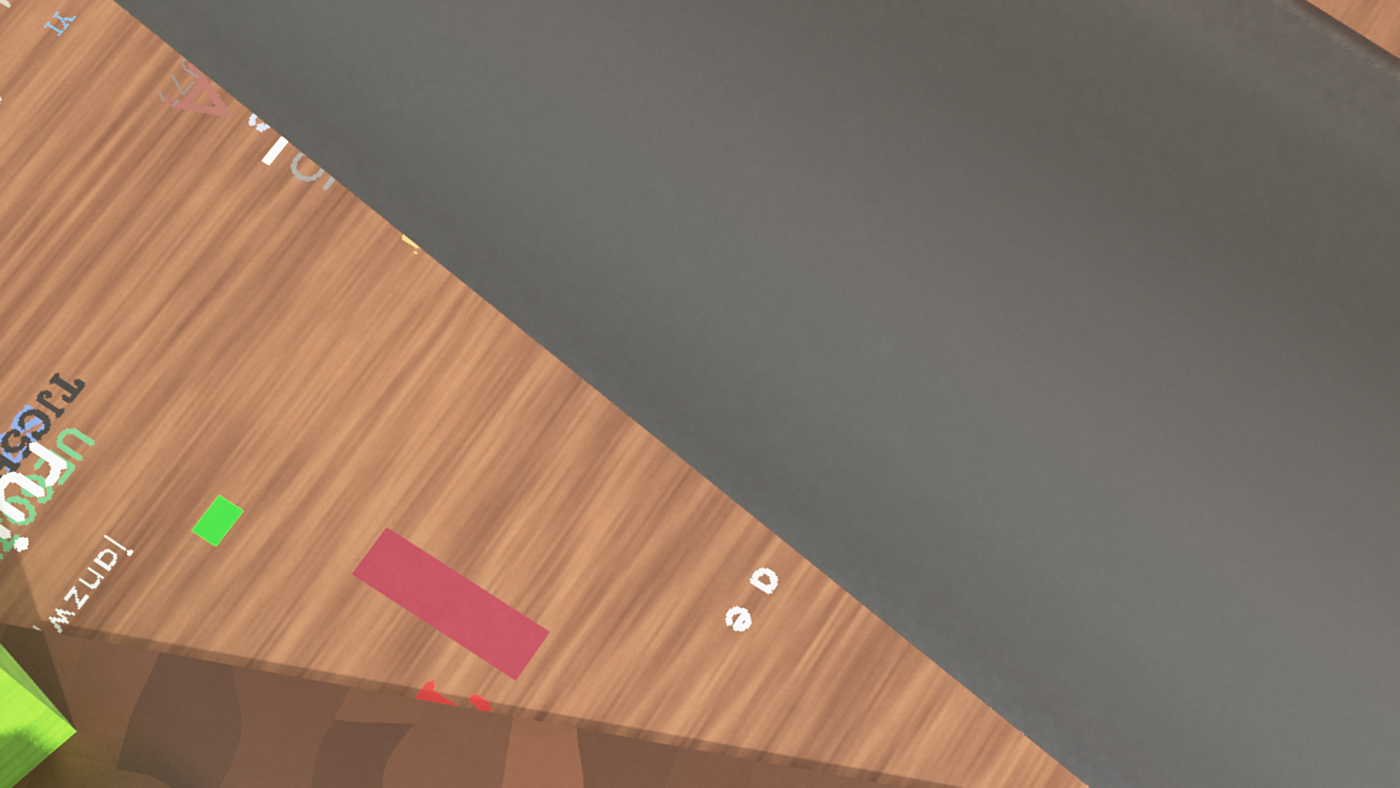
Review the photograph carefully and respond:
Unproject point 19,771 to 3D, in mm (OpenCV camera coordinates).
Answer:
(-152, 84, 498)

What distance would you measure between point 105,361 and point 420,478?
84mm

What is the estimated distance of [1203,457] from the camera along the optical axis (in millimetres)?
179

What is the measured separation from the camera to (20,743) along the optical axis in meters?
0.488

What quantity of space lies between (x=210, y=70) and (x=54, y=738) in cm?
29.6

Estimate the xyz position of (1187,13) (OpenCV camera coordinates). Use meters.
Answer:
(0.043, -0.033, 0.195)

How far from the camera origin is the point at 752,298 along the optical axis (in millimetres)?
197

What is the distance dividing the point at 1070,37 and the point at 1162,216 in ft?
0.062

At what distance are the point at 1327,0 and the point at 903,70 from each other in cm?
41.1

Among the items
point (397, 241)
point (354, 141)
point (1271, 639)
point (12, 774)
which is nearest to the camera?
point (1271, 639)

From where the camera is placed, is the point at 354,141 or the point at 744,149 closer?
the point at 744,149

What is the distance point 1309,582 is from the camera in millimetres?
175

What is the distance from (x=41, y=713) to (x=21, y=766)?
0.065 feet

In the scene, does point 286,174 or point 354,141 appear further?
point 286,174

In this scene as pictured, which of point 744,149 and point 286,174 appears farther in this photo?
point 286,174

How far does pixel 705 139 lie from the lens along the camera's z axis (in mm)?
197

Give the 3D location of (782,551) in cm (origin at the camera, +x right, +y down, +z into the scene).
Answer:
(1.9, 3.7, 51.9)

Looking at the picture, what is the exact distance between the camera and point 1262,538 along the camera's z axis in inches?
6.95

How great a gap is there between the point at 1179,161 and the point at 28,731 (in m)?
0.366

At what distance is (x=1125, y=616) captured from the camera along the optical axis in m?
0.184

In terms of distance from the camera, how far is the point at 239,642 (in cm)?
51.4

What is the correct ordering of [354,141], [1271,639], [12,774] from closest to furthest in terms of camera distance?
[1271,639]
[354,141]
[12,774]

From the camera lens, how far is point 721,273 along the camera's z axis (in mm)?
199
